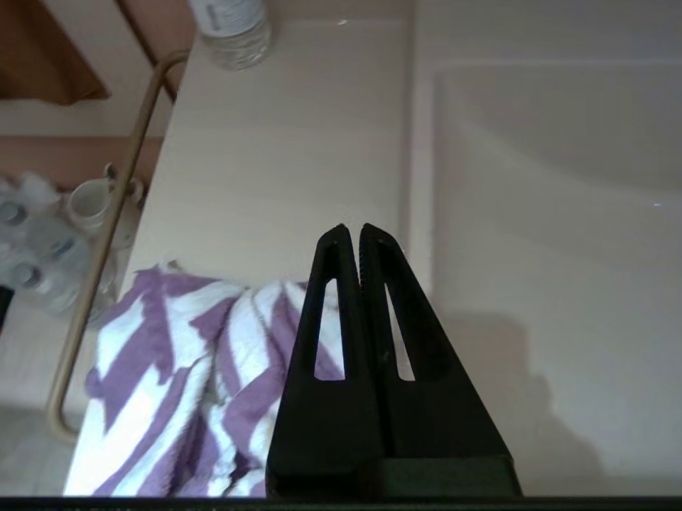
distance camera the counter at (271, 143)
Use m. Round it.
about 0.41 meters
Range to the towel at (178, 369)? Use m. Round it.
about 0.28 meters
What depth would a depth sensor at the camera report for the basin at (569, 248)? Use m. Round it.
about 0.40 meters
I want to know how far pixel (329, 85) is from the camera. Use m. Round it.
about 0.44 meters
Measure how far the counter at (271, 143) and the towel at (178, 369) are from each other. Use m. Round it.
about 0.22 meters
What's farther from the viewpoint: pixel (160, 397) or pixel (486, 84)?
pixel (486, 84)
How far from the camera would you say pixel (455, 162) is? Use m. Round it.
about 0.40 meters
